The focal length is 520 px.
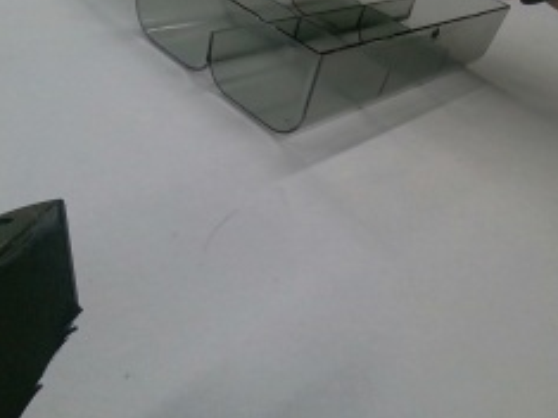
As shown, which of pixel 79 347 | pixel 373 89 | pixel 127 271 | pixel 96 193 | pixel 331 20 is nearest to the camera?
pixel 79 347

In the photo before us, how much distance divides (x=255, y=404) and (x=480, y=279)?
10.3cm

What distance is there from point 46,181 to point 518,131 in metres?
0.246

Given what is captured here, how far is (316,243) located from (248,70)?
0.088 m

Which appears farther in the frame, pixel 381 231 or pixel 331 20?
pixel 331 20

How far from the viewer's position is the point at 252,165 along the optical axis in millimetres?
213

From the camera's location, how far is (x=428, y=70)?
0.285 metres

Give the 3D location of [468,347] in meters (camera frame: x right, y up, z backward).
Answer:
(0.062, -0.045, -0.168)

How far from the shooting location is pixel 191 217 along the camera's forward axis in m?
0.182

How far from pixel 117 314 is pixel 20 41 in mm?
166

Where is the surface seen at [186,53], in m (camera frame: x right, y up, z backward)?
(-0.046, 0.077, -0.253)

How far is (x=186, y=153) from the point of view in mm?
209

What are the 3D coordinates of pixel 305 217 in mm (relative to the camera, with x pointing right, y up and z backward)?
(10, -3, -196)

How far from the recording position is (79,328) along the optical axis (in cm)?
14.1

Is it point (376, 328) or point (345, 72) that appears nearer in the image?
point (376, 328)

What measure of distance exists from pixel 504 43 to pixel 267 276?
0.322 metres

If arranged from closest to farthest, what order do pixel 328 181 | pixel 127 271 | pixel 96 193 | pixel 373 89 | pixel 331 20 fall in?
pixel 127 271 < pixel 96 193 < pixel 328 181 < pixel 373 89 < pixel 331 20

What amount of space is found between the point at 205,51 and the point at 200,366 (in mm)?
156

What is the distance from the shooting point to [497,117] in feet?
0.972

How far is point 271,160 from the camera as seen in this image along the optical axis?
219mm

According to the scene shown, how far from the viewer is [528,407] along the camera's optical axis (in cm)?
15.6

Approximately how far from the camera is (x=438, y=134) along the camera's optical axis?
0.267 meters

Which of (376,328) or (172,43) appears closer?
(376,328)
